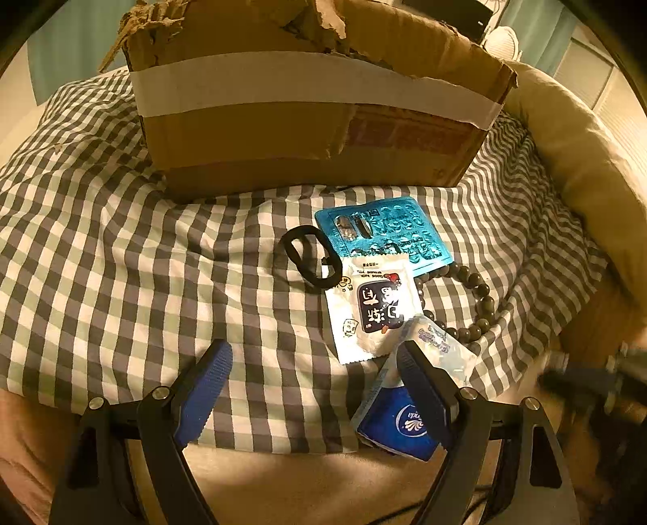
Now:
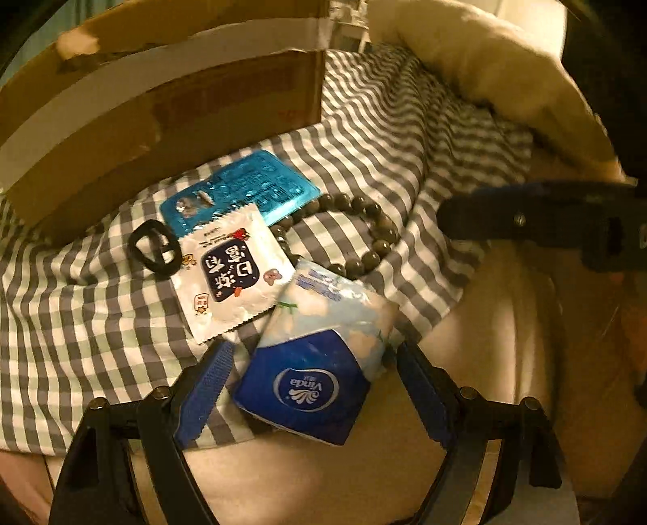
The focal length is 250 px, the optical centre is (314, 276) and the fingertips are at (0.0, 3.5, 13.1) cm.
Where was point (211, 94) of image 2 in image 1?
[399, 132]
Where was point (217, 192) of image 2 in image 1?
[375, 226]
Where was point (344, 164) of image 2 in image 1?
[468, 236]
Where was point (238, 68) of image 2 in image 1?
[430, 121]
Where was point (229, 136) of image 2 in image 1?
[389, 172]
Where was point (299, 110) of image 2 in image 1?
[448, 172]
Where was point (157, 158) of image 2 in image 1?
[326, 164]
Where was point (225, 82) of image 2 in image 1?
[414, 127]
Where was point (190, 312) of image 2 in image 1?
[338, 332]
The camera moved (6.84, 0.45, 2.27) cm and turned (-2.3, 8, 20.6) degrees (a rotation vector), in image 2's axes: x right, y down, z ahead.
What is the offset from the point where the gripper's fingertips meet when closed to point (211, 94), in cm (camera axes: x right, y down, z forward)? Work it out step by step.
Match in image 1: (399, 132)
Lens distortion: too large to triangulate
Depth by eye: about 12.3 cm
Right of the camera: about -6.9 cm
Down from the camera: about -12.2 cm
From the fingertips = (right, down, depth) - fingertips = (-6.9, -12.2, 12.3) - (0.0, 3.5, 13.1) = (-6.9, -15.7, -0.8) cm
Between the fingers? no
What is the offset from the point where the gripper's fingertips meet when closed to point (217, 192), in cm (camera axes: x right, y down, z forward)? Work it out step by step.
Match in image 1: (375, 226)
Lens distortion: too large to triangulate
Depth by eye: about 15.3 cm
Right of the camera: about -6.6 cm
Down from the camera: about -5.7 cm
From the fingertips = (right, down, depth) - fingertips = (-6.6, -5.7, 15.3) - (0.0, 3.5, 13.1) = (-6.6, -9.2, 2.2) cm
Between the fingers? no
